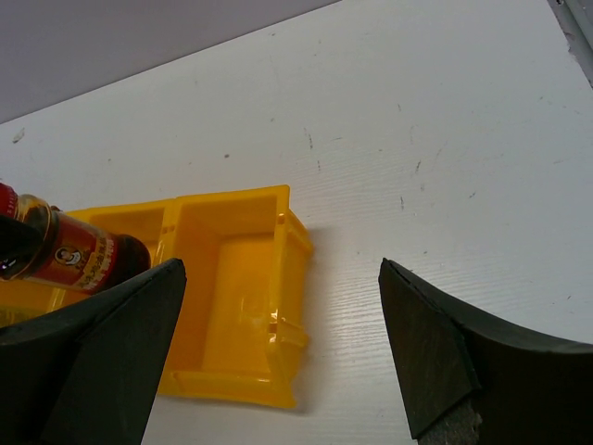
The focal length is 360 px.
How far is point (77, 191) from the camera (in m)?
0.54
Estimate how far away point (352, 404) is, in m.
0.30
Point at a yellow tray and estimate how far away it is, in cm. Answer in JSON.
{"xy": [244, 247], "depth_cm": 39.7}
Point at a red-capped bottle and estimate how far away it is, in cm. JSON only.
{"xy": [48, 247], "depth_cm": 26.2}
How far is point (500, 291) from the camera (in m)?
0.30
